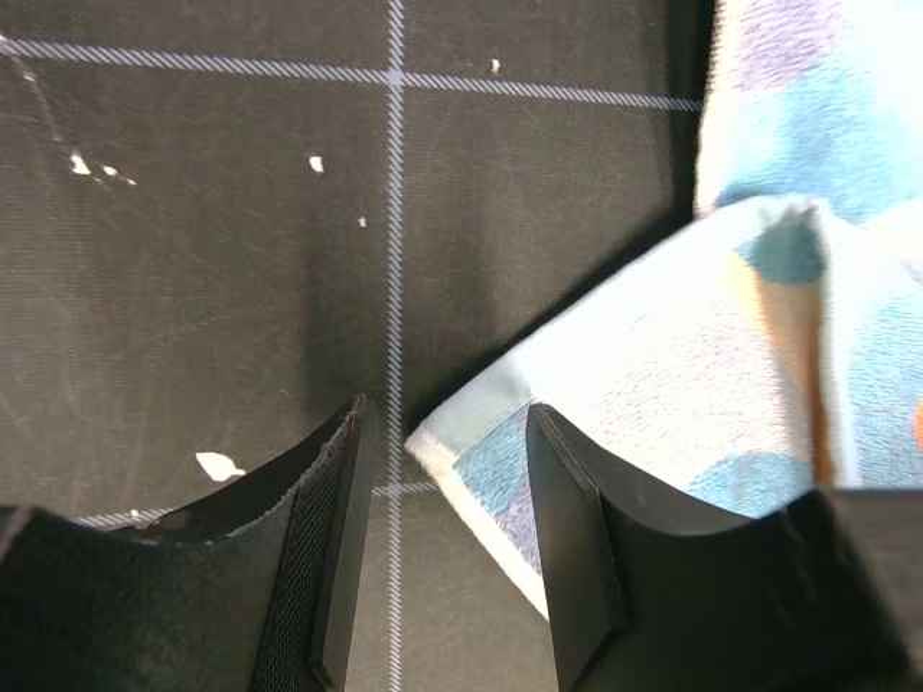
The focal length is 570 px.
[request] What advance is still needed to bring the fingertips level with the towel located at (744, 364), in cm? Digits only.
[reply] 2.3
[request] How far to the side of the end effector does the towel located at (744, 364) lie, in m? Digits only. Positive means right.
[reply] 0.089
